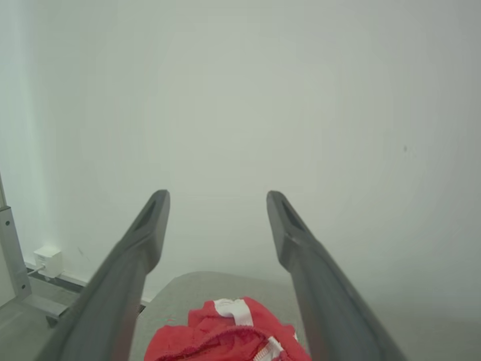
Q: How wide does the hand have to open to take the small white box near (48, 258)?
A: Somewhere near 95 mm.
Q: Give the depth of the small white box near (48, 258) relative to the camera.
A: The camera is 816 mm from the small white box near (48, 258).
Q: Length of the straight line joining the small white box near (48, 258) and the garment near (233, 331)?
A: ~793 mm
